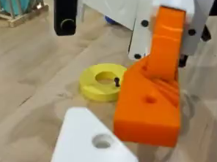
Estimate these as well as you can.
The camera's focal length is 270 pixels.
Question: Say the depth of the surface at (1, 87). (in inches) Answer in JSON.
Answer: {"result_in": 18.7}

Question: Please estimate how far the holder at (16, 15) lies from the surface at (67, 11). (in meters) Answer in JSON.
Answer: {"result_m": 0.413}

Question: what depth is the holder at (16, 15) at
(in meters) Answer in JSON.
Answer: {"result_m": 0.693}

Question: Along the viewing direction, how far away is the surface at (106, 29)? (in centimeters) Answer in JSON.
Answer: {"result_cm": 64.3}

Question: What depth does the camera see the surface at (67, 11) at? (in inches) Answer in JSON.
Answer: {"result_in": 13.0}

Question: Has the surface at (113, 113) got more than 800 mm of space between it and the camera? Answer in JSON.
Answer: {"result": false}

